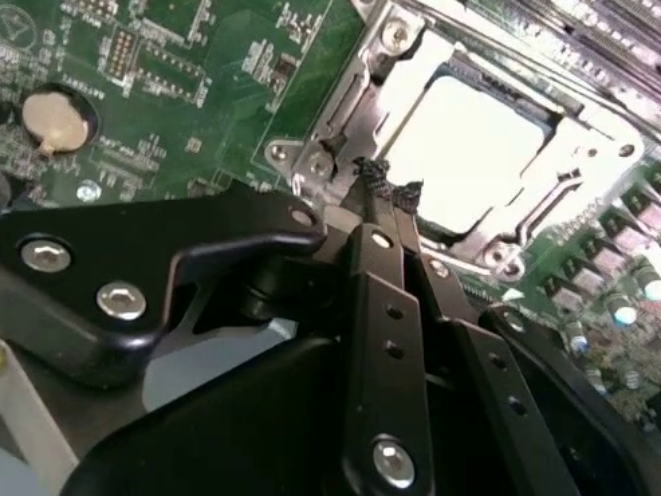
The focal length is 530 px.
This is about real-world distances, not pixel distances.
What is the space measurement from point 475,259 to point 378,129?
2.39 inches

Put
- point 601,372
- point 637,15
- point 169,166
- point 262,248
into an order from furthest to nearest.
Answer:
point 601,372, point 169,166, point 637,15, point 262,248

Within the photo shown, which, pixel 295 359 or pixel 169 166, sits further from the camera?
pixel 169 166

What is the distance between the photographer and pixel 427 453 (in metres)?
0.066

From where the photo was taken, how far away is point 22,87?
0.165 metres

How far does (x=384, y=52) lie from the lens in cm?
14.6

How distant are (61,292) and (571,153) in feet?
0.478

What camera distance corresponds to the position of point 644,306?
0.201 m

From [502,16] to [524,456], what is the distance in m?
0.116

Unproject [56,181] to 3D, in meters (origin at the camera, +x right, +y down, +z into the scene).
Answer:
(-0.095, -0.023, 0.184)

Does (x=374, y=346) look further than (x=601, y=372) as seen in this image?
No

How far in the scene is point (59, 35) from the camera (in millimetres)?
154

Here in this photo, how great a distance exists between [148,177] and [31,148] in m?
0.039

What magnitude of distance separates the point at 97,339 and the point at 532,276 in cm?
16.6

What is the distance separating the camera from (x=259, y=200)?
112 mm

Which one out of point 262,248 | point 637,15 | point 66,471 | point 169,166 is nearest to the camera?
point 66,471

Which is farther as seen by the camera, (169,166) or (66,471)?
(169,166)

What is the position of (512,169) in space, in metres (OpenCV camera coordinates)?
(0.056, -0.024, 0.162)

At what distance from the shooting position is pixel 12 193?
0.589 ft

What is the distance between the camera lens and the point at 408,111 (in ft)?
0.503

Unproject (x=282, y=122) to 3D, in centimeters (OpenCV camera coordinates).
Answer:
(-1.5, -3.9, 16.6)

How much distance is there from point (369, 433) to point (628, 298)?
0.170 metres

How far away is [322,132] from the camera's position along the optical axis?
0.161 metres
